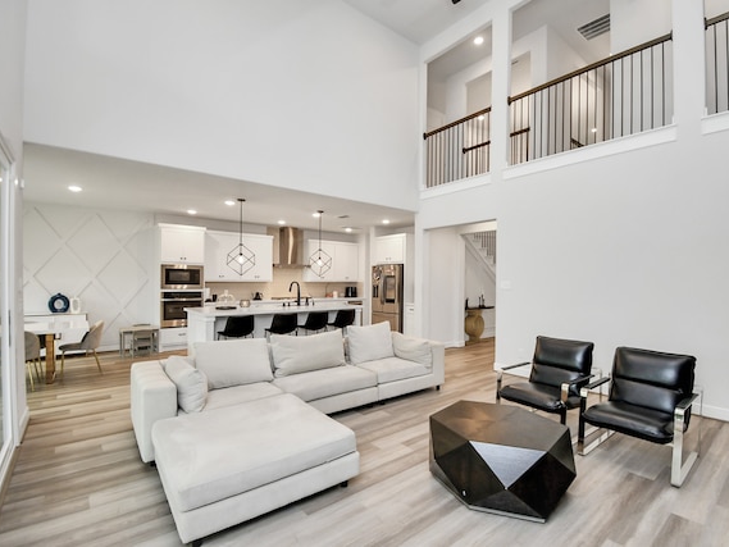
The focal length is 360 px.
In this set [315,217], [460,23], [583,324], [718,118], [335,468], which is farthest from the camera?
[315,217]

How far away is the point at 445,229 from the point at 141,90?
16.7 feet

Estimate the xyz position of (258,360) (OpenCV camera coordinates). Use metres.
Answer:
(-1.01, 0.83, 3.43)

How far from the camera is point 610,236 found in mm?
4264

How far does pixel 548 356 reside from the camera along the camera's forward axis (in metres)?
3.68

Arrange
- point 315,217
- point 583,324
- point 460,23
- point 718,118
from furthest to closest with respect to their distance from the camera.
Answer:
point 315,217, point 460,23, point 583,324, point 718,118

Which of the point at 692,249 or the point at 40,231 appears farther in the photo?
the point at 40,231

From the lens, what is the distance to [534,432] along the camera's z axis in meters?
2.36

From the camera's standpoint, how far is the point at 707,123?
143 inches

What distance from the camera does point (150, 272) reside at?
6.78 meters

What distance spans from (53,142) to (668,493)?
569 cm

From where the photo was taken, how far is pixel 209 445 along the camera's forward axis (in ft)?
6.88

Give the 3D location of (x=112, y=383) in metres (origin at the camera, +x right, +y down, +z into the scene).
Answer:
(-3.23, 1.41, 4.61)

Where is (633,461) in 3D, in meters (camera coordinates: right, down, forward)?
(2.05, 1.43, 2.77)

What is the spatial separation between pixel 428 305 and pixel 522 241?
7.13ft

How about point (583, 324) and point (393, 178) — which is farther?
point (393, 178)

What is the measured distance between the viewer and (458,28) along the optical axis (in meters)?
6.01

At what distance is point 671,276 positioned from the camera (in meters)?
3.83

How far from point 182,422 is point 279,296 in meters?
6.53

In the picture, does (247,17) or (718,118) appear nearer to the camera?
(718,118)

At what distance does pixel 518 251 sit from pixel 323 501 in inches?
163

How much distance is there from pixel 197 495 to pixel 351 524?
845mm

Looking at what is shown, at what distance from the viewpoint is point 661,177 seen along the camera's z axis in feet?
12.8
